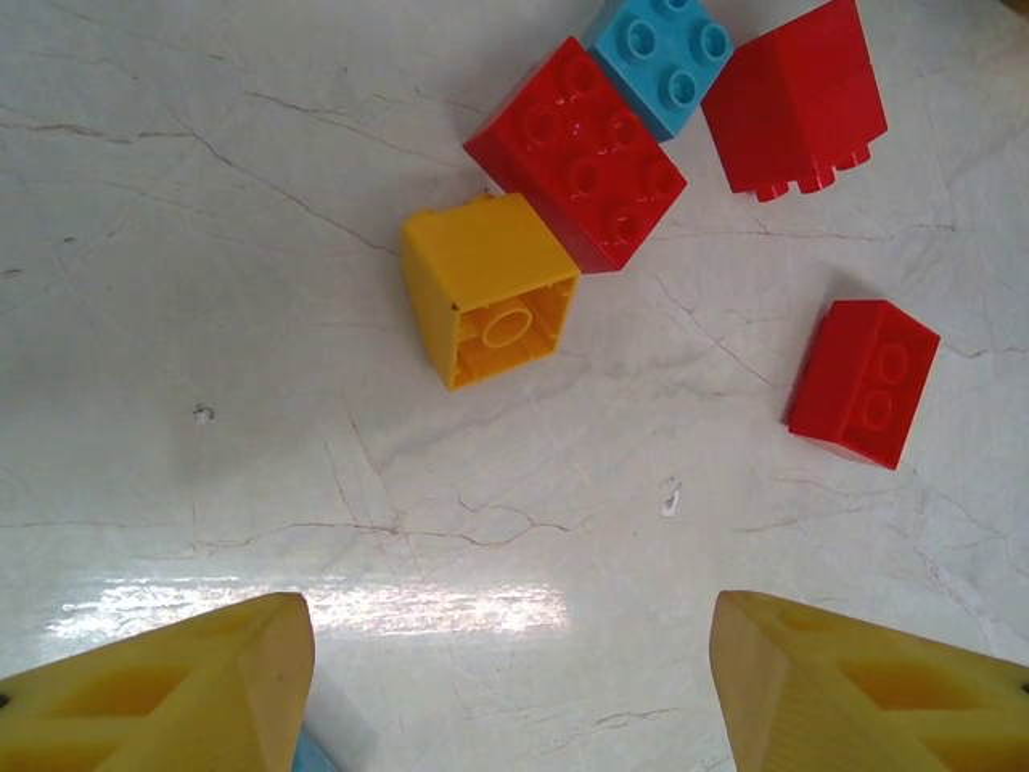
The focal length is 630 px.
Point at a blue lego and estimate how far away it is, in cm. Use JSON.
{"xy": [660, 49], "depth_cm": 15.7}
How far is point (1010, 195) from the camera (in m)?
0.253
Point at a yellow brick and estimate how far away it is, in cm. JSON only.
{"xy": [491, 280], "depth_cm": 13.6}
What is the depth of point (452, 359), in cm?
14.5
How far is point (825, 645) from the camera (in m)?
0.071
